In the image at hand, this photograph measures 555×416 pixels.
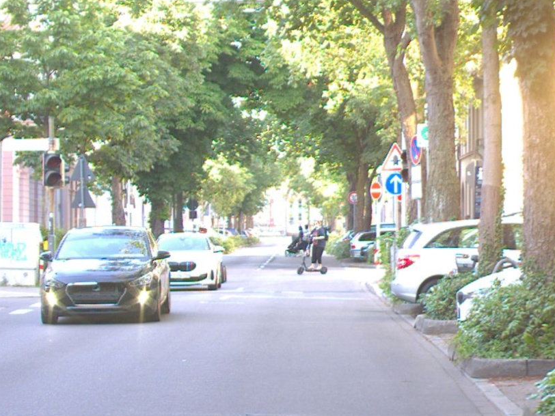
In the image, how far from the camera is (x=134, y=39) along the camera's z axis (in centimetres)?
6680

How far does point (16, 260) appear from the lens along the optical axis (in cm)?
5655

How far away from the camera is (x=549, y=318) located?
2243 centimetres

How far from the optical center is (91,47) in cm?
5752

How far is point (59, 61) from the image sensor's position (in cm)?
5839

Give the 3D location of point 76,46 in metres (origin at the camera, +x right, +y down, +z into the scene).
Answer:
(-4.98, -3.99, 58.36)

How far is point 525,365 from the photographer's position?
21.7 meters

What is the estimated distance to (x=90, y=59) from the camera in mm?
57651

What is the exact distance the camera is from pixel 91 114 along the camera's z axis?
188 feet

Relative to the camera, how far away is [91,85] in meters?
57.7
